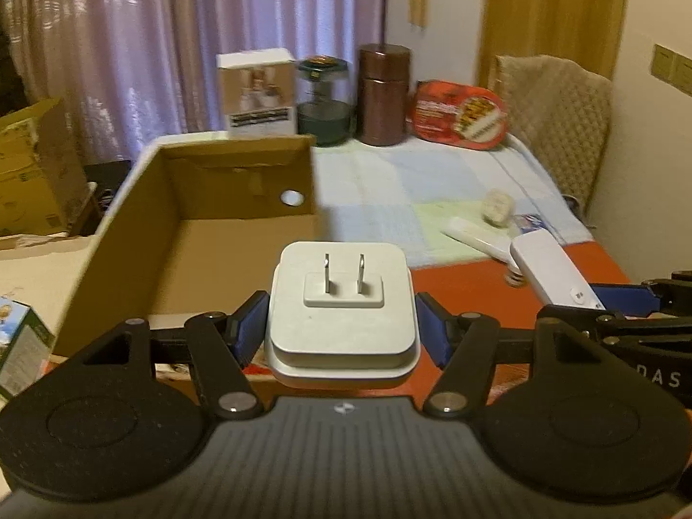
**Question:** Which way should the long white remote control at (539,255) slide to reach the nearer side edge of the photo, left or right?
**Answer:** Right.

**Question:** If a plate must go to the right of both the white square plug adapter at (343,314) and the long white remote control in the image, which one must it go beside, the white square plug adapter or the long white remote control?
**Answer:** The long white remote control.

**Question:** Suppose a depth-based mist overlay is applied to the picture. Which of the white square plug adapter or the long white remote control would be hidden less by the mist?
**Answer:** The white square plug adapter.

